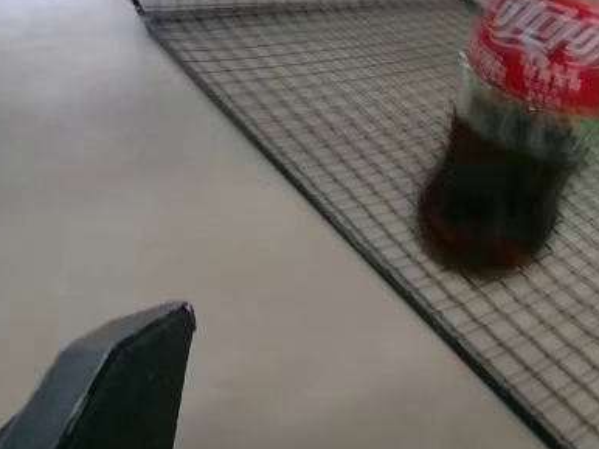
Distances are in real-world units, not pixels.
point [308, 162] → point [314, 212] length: 3.5 centimeters.
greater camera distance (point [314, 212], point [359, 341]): Point [314, 212].
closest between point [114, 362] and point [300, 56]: Point [114, 362].
